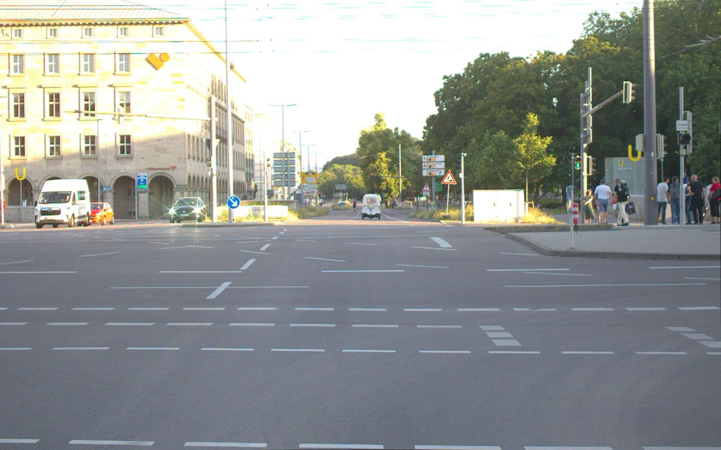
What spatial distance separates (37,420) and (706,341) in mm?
7474

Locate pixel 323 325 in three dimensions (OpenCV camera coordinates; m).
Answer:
(-0.39, 1.19, 14.62)

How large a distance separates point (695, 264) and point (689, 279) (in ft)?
10.5

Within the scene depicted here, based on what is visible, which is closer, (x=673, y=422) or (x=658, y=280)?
(x=673, y=422)

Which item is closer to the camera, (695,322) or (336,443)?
(336,443)

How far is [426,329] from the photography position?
47.2ft

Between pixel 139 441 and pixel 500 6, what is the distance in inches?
1170

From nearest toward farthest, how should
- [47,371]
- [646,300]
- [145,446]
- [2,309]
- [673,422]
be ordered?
[145,446], [673,422], [47,371], [2,309], [646,300]

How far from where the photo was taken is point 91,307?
16.6 metres

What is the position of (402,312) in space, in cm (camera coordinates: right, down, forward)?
(56, 115, 1620)

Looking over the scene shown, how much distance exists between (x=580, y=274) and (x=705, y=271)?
2.13 meters

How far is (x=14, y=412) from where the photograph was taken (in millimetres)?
8900

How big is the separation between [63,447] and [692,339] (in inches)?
309

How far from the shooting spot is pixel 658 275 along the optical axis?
21.2 meters

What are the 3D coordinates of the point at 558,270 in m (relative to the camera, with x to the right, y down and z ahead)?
(3.53, 0.87, 22.68)

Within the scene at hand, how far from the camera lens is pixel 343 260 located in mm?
26044

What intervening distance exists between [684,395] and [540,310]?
6.29 meters

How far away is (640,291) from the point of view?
1868cm

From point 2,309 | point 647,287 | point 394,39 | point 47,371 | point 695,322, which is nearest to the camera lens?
point 47,371

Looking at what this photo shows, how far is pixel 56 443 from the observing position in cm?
793

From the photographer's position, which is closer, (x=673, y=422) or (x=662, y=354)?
(x=673, y=422)

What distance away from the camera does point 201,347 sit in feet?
41.4

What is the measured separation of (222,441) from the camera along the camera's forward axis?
801cm
